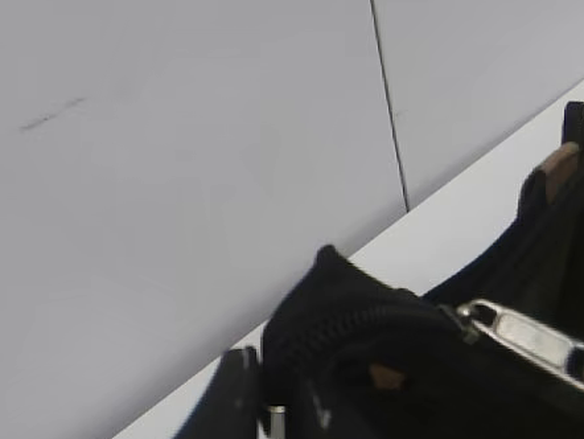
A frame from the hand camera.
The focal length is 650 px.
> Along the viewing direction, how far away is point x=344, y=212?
~22.4 inches
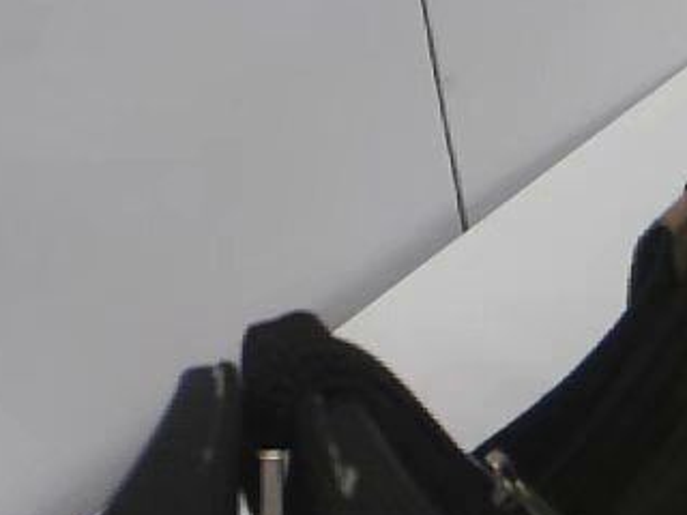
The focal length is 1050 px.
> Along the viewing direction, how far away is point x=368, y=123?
~22.0 inches
